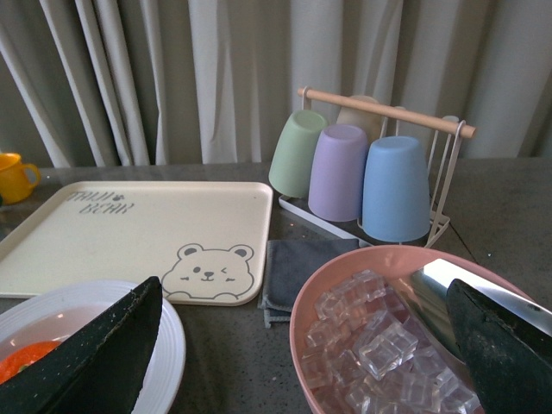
From the wrist camera view, how far is the plate near column 53, row 315 from the fingertips? No need to be exact. 14 inches
